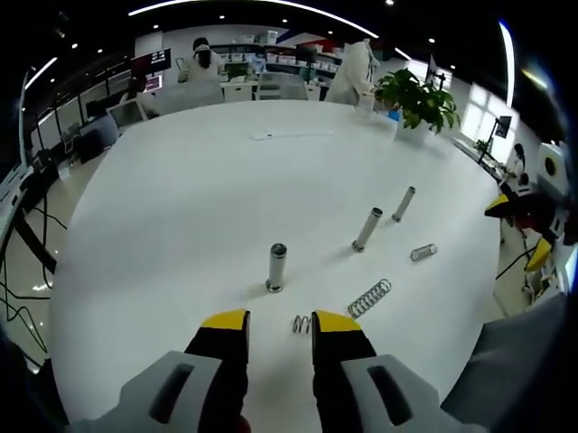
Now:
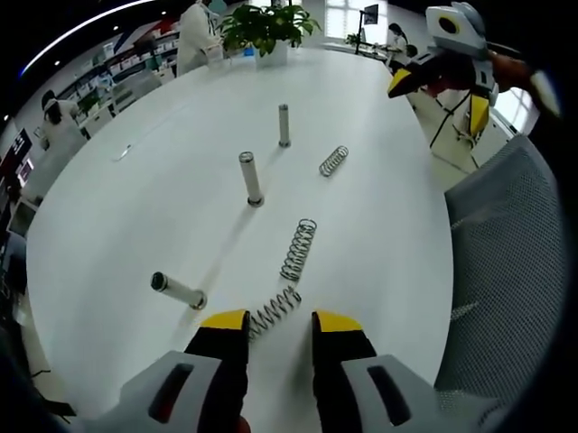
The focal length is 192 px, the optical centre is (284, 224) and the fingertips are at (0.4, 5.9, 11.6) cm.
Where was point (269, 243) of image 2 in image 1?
[349, 283]
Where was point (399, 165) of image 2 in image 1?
[465, 281]
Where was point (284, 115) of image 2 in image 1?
[410, 196]
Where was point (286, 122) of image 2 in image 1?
[408, 202]
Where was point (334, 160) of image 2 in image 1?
[424, 251]
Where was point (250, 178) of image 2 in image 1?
[368, 228]
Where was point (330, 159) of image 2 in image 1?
[421, 249]
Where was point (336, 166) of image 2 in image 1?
[423, 257]
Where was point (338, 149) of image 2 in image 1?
[430, 245]
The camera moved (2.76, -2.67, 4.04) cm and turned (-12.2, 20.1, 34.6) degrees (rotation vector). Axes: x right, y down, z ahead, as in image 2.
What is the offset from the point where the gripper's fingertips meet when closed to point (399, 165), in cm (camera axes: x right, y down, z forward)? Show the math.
Match in image 1: (465, 281)
Lens distortion: too large to triangulate
Depth ≈ 22.2 cm
Right of the camera ≈ 16.0 cm
Down from the camera ≈ -8.3 cm
Offset = (right, down, depth) - fingertips = (16.0, -8.3, 22.2) - (0.4, 5.9, 11.6) = (15.6, -14.2, 10.6) cm
Is that point where the fingertips would close? no
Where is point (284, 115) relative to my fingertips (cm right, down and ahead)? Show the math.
Match in image 1: (410, 196)
Lens distortion: too large to triangulate
Depth ≈ 20.1 cm
Right of the camera ≈ 0.1 cm
Down from the camera ≈ -13.1 cm
Offset = (right, down, depth) - fingertips = (0.1, -13.1, 20.1) - (0.4, 5.9, 11.6) = (-0.3, -19.0, 8.5) cm
Is that point where the fingertips would close? no
